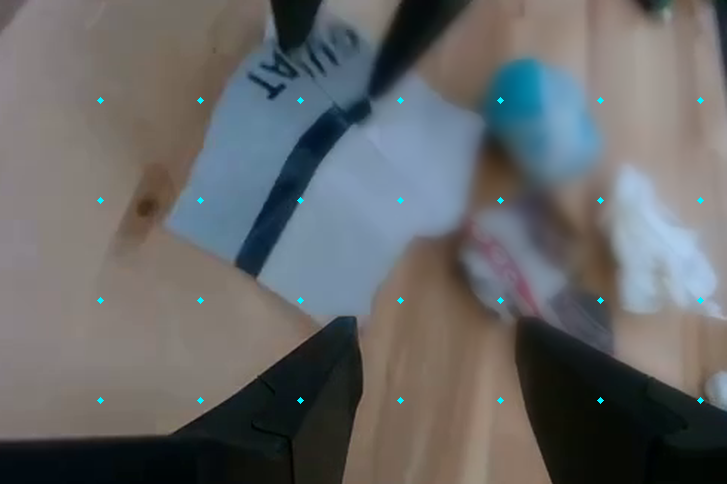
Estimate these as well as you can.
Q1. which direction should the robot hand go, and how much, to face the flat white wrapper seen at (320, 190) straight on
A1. 3.4 centimeters to the left / 2.4 centimeters up

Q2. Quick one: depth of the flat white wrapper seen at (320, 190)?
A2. Around 14.6 centimeters

